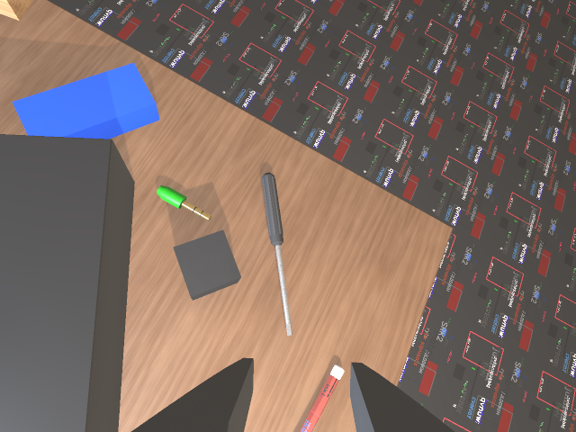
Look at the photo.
Between the cube at (207, 265) and the spot at (38, 211), the one lying at greater depth is the cube at (207, 265).
Seen from the camera, of the spot at (487, 171) and the block at (91, 106) the further one is the spot at (487, 171).
The plug at (180, 201) has a depth from the camera of 347mm.
The z-distance from the camera to the pencil at (322, 399) is 328mm.
Between the spot at (343, 208) and the spot at (560, 380), the one that lies farther from the camera is the spot at (560, 380).
